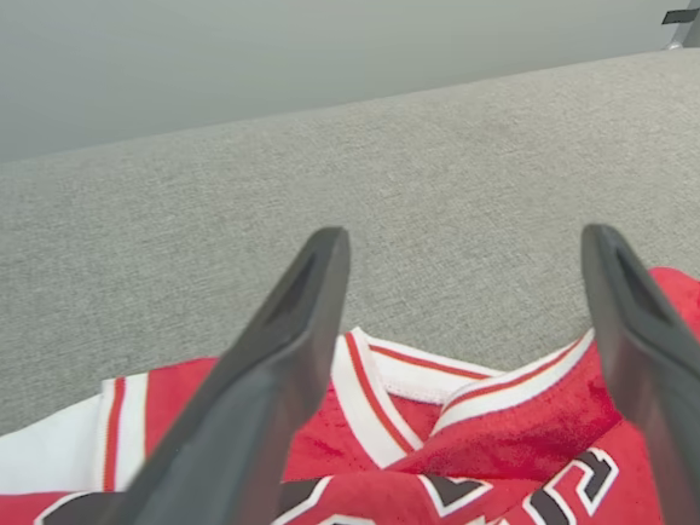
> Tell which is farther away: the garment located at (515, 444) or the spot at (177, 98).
The spot at (177, 98)
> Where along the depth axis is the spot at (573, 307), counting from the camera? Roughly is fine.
About 0.27 m
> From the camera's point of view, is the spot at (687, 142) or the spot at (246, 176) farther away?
The spot at (687, 142)
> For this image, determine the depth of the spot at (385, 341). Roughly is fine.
About 0.25 m
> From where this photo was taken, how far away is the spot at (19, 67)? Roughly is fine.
About 0.50 m
